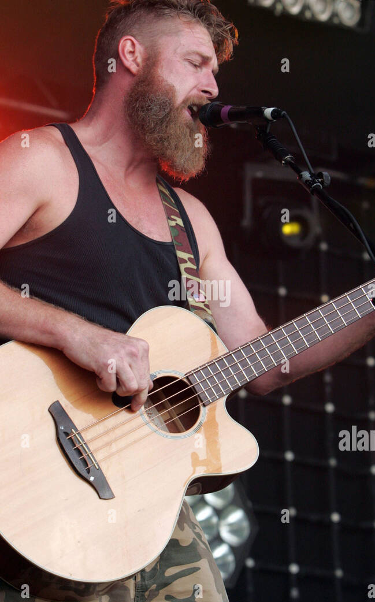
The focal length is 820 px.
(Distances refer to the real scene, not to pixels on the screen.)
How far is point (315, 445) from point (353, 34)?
9.50 ft

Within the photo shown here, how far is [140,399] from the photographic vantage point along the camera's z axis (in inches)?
90.1

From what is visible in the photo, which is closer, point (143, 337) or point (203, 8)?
point (143, 337)

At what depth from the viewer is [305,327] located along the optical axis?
8.89ft

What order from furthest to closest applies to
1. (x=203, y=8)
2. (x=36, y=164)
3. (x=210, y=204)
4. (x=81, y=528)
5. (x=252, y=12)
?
(x=210, y=204)
(x=252, y=12)
(x=203, y=8)
(x=36, y=164)
(x=81, y=528)

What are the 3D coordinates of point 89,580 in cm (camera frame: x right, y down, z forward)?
(-24, 69, 202)

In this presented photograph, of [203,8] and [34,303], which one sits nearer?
[34,303]

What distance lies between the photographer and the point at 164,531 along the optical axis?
2.19 m

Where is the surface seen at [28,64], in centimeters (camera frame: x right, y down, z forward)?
(-93, -137, 483)

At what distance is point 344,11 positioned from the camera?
4927mm

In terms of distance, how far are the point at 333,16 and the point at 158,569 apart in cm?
364

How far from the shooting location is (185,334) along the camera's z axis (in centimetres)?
254

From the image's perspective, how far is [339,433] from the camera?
6.10 m

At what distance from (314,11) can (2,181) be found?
10.1ft

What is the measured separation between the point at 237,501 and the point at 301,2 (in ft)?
9.91

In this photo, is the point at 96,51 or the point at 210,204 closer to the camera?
the point at 96,51

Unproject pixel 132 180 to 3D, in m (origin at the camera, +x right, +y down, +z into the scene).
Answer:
(-0.19, -0.42, 2.89)

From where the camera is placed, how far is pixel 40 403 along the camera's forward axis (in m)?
2.17

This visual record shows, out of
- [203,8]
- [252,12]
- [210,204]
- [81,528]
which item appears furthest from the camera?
[210,204]

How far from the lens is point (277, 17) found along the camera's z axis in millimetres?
4889

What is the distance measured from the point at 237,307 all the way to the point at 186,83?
2.72ft

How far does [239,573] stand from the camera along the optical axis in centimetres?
504

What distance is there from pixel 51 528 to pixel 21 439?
236 millimetres
